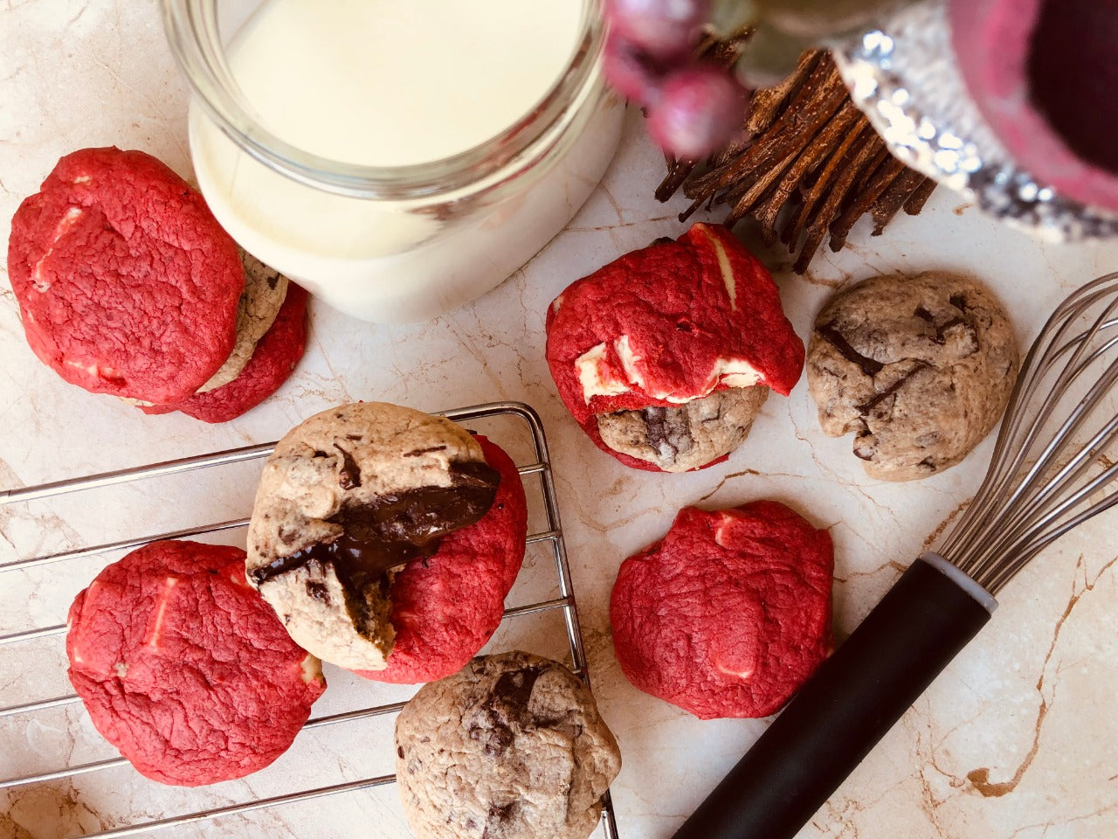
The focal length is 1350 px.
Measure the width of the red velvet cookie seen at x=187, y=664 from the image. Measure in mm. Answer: 71mm.
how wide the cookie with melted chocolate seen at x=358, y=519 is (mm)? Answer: 67mm.
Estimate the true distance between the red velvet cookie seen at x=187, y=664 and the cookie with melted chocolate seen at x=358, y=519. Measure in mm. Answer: 68mm.
